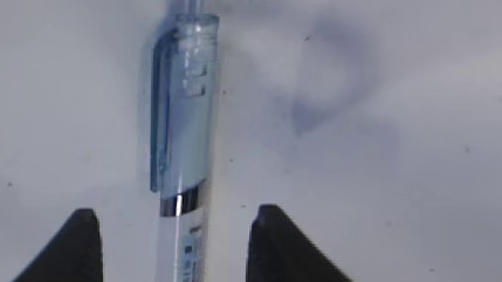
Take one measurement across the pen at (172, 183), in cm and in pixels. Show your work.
True size ≈ 1.5 cm
Endpoints: (151, 183), (205, 185)
Size in the image = √((205 - 151)² + (185 - 183)²) = 54 px
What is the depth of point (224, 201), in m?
0.155
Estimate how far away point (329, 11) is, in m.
0.136
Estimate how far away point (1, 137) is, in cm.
16.3
